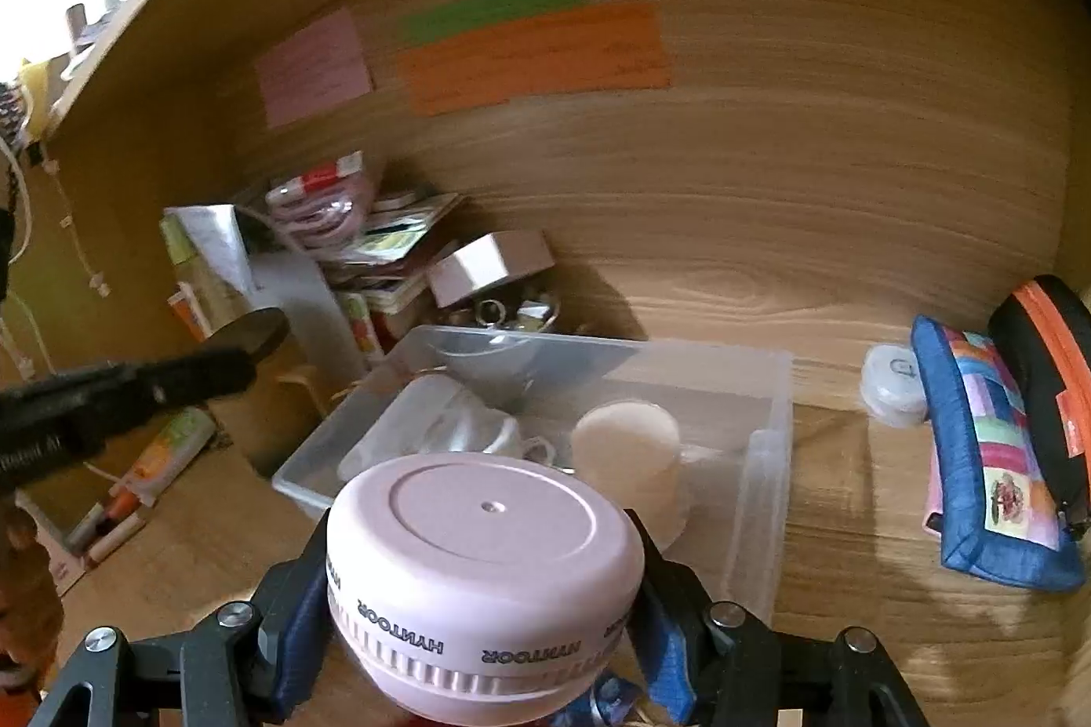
* **measured depth of the small white box at <500, 259>:** 32.5 centimeters
* **the small white box at <500, 259> width estimate:** 3.6 centimeters
* **the small white box at <500, 259> measured length:** 9.6 centimeters
